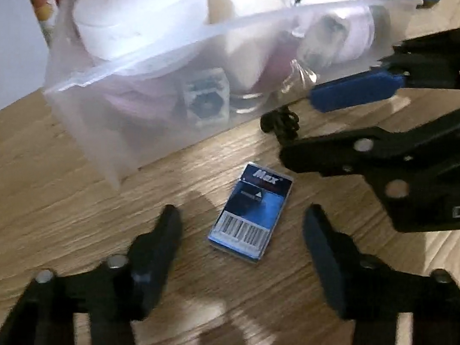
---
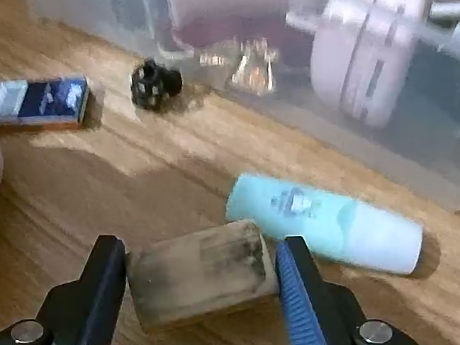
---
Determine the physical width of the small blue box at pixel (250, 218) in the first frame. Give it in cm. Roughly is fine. 3
